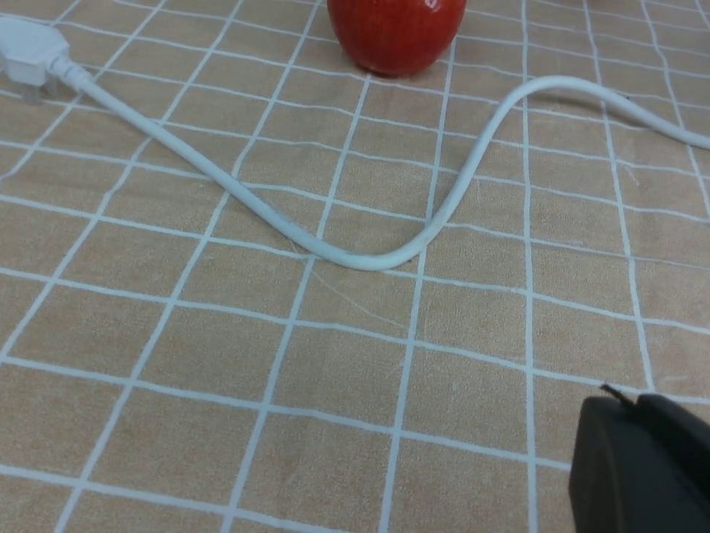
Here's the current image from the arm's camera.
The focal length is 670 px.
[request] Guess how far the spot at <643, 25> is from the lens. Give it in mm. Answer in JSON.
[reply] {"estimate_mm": 490}
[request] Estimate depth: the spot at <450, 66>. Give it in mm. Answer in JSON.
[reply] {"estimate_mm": 409}
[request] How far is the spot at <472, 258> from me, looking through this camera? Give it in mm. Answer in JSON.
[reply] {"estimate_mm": 290}
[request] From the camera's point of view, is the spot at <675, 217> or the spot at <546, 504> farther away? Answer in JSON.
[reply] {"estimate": "spot at <675, 217>"}
